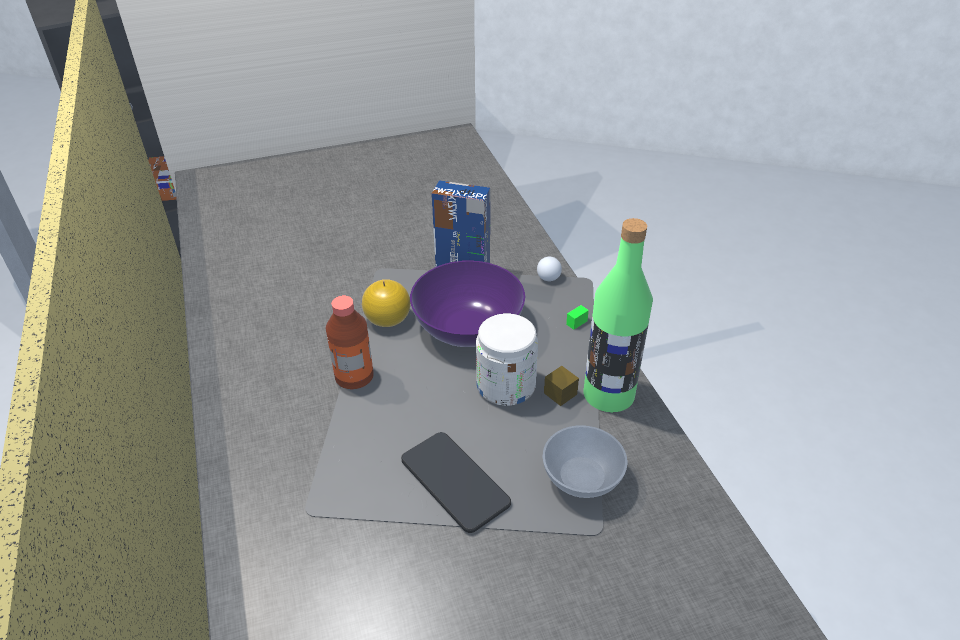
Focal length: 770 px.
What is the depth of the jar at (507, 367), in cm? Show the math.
Real span: about 13.2 cm
Opposite edges: (507, 314), (507, 405)
Span in the image = 405 - 314 = 91 px
Distance = focal length * real span / span in the image = 770 * 13.2 / 91 = 111.7 cm
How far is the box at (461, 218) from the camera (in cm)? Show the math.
Real span: about 13.2 cm
Opposite edges: (461, 183), (461, 260)
Span in the image = 260 - 183 = 77 px
Distance = focal length * real span / span in the image = 770 * 13.2 / 77 = 132.0 cm
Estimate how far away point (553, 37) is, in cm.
328.6
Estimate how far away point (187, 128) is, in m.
1.584
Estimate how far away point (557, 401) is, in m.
1.129
